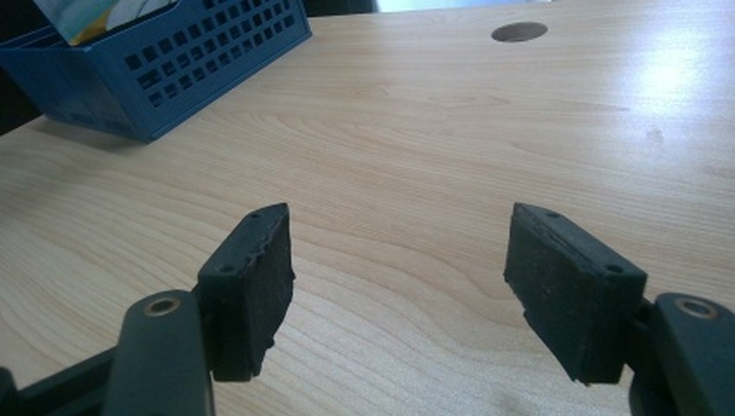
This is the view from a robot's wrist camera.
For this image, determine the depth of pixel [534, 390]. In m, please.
approximately 0.126 meters
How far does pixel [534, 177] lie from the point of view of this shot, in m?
approximately 0.203 meters
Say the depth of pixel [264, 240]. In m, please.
approximately 0.084 meters
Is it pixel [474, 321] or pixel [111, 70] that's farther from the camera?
pixel [111, 70]
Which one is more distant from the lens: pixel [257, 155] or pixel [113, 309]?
pixel [257, 155]
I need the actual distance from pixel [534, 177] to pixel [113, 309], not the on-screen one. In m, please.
approximately 0.237 meters
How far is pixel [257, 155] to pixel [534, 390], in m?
approximately 0.238 meters
